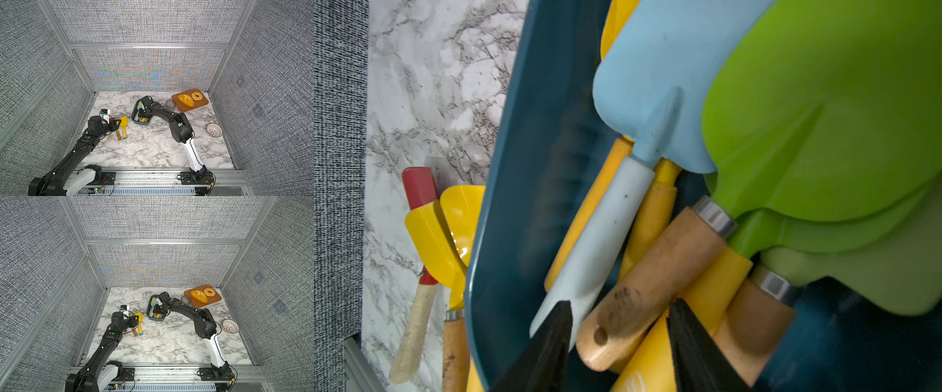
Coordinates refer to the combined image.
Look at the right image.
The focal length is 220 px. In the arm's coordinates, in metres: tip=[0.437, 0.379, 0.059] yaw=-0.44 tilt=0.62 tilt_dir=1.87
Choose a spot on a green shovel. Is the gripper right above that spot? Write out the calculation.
Green shovel: at (824, 119)
Spot straight below the gripper: (621, 315)
Offset right in the picture: about 0.072 m
Offset up in the picture: about 0.075 m
Picture right, in the arm's axes = (cos(yaw), sin(yaw)) = (cos(-0.44), sin(-0.44)) = (0.905, -0.426)
Picture up, in the arm's axes = (-sin(yaw), cos(yaw)) = (0.426, 0.905)
Move = offset right * picture right + offset up * picture up = 0.072 * (0.905, -0.426) + 0.075 * (0.426, 0.905) = (0.097, 0.037) m
New position = tip + move = (0.437, 0.379) + (0.097, 0.037) = (0.534, 0.416) m
Length of the move = sqrt(0.097^2 + 0.037^2) = 0.104 m
Lined up (within 0.02 m)? 0.104 >= 0.02, so no
